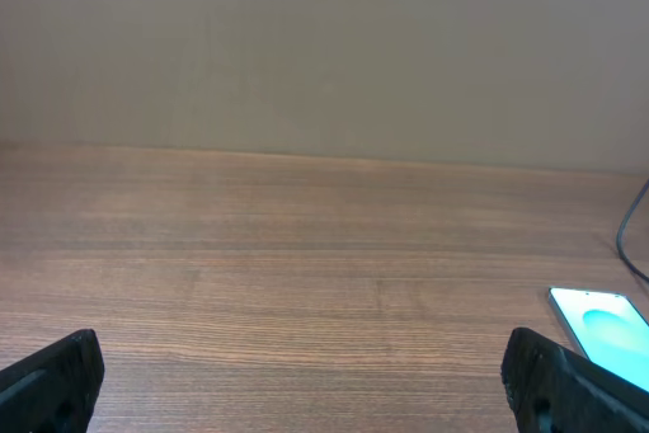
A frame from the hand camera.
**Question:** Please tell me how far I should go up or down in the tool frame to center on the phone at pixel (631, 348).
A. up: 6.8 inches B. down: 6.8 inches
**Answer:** B

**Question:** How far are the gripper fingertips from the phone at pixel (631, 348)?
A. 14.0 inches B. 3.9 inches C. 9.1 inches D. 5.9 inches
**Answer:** A

